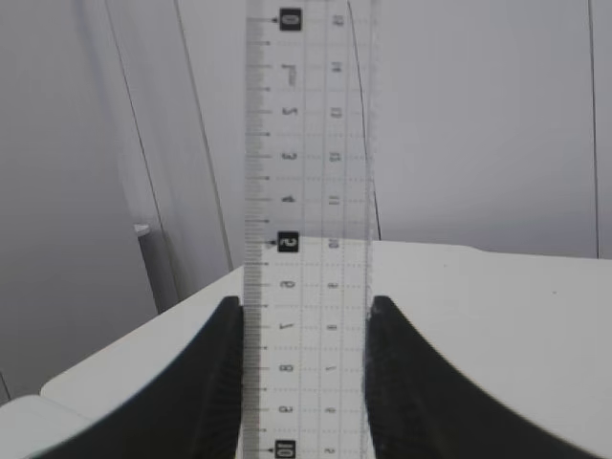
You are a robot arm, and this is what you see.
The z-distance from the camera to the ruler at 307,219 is 4.3 inches.
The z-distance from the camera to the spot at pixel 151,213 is 61.2 inches.
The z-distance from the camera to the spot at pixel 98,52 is 53.4 inches.
